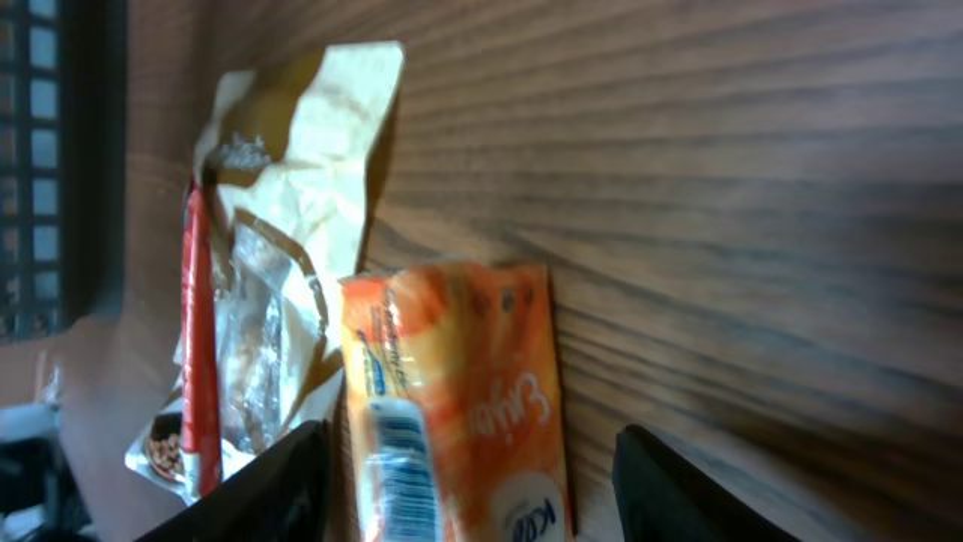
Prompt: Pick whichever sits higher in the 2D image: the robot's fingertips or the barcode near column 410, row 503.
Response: the robot's fingertips

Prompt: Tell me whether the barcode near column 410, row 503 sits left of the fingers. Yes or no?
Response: yes

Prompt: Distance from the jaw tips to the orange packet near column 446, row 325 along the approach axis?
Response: approx. 0.9 cm

